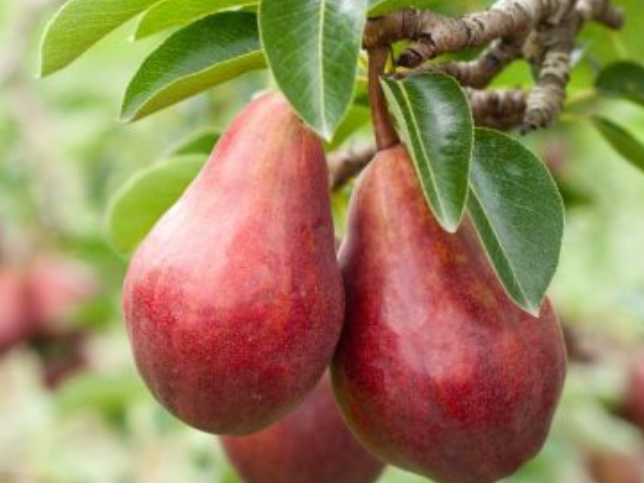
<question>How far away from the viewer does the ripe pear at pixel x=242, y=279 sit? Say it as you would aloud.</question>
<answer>Five hundred eighty-three millimetres</answer>
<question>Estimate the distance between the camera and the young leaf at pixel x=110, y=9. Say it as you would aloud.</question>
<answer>Five hundred ninety-five millimetres</answer>
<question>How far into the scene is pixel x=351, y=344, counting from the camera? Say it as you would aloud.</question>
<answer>Five hundred ninety-nine millimetres</answer>
